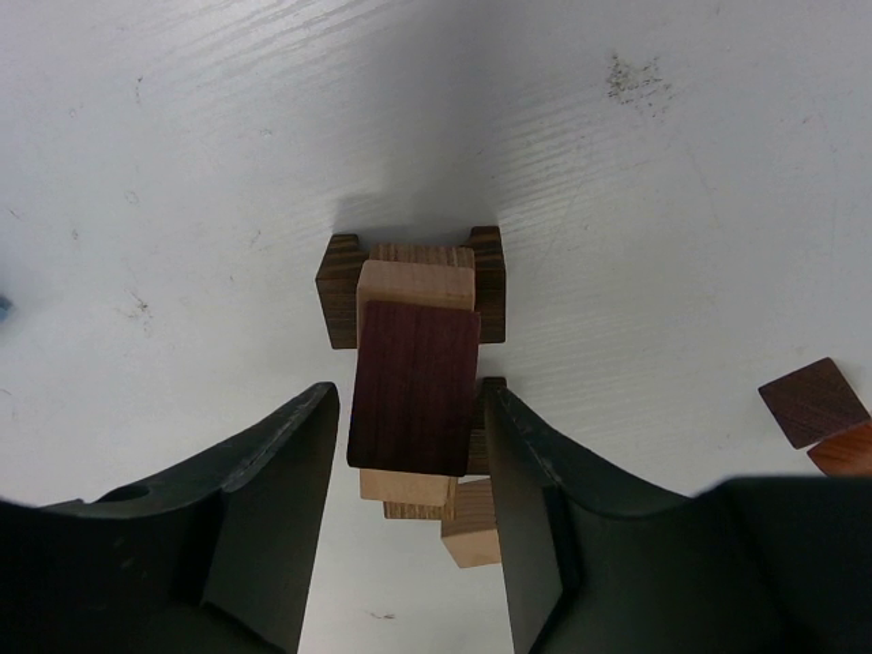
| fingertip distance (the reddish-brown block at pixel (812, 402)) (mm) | 179 |
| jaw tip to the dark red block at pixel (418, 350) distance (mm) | 21 |
